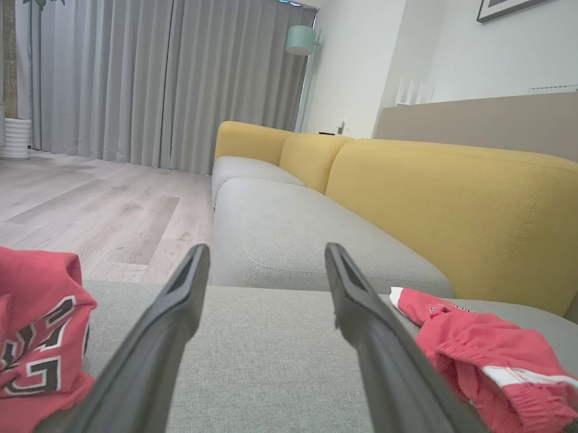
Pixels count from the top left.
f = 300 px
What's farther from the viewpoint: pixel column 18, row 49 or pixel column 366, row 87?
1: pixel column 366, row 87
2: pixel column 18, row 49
2: pixel column 18, row 49

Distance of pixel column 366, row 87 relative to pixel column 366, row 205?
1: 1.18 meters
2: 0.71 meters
1: 1.18 meters

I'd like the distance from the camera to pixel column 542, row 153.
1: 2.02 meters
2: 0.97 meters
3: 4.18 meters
2: 0.97 meters

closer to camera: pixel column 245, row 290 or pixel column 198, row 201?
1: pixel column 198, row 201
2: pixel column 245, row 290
2: pixel column 245, row 290

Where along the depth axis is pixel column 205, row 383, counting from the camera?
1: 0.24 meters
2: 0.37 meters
1: 0.24 meters

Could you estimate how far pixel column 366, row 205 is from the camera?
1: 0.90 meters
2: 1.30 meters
2: 1.30 meters

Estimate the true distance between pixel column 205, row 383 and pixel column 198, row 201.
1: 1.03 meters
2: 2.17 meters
2: 2.17 meters

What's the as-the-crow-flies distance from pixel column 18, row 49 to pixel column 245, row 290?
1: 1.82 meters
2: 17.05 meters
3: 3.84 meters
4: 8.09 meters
3: 3.84 meters

